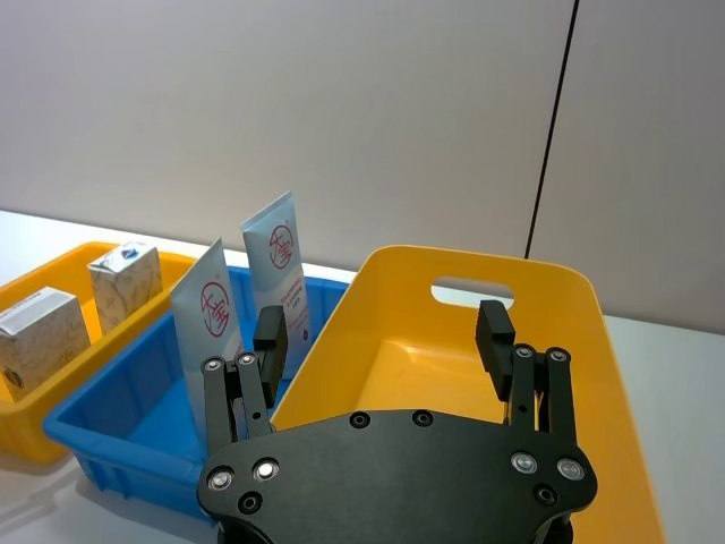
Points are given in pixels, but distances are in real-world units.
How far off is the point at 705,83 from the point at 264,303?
1.351 ft

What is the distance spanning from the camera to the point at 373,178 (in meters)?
0.518

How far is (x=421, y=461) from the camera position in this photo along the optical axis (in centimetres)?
10.8

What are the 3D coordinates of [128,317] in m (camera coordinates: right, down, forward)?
(-0.213, 0.044, 0.400)

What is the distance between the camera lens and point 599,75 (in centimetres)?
38.8

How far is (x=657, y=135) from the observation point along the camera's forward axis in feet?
1.299

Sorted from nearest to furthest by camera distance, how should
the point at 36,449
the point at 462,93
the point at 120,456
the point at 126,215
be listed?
the point at 120,456
the point at 36,449
the point at 462,93
the point at 126,215

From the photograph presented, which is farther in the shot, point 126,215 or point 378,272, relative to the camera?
point 126,215

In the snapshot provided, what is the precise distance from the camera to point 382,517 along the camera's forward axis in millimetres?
98

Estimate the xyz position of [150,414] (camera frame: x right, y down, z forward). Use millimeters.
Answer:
(-191, 129, 393)

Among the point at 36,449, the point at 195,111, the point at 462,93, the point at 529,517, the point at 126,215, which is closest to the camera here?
the point at 529,517

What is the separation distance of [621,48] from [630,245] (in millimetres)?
190

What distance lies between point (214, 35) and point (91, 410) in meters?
0.404

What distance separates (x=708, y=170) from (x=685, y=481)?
0.872 feet

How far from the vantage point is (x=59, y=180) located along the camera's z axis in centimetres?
70.8

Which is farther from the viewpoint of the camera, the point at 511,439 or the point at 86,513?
the point at 86,513

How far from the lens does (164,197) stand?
0.653 metres

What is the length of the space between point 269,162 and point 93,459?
1.239 feet

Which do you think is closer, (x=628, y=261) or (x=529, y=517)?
(x=529, y=517)

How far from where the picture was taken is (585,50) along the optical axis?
38.3 centimetres

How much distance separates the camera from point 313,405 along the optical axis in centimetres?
29.3

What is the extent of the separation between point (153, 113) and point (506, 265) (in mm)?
486

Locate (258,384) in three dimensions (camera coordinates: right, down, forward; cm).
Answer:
(-3.5, 3.8, 14.8)
